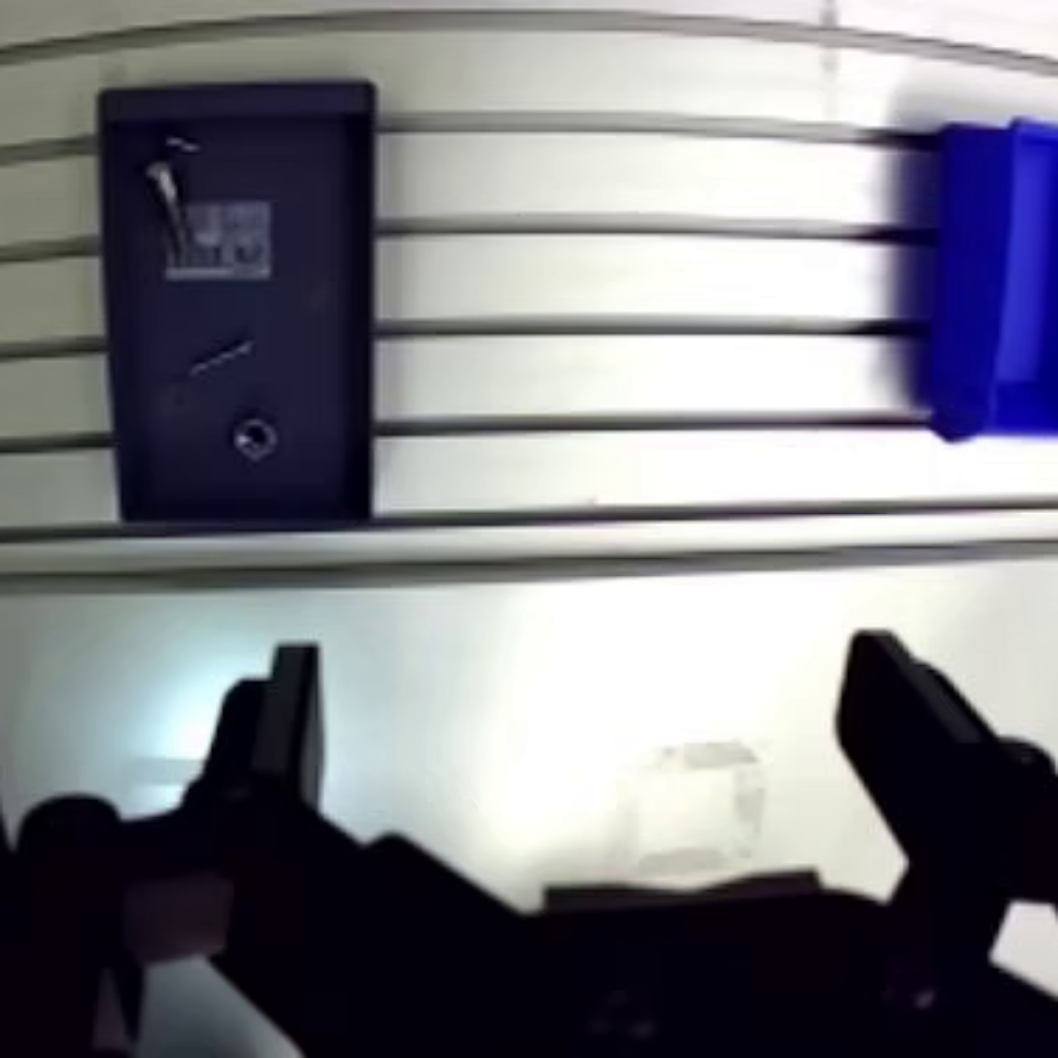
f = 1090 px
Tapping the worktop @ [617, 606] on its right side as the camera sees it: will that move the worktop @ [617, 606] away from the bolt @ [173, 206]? no
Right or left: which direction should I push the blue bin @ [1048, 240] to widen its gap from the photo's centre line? right
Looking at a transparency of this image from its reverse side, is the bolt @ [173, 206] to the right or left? right
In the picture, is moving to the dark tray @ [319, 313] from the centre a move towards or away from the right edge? away from
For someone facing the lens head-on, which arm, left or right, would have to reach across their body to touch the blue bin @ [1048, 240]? right
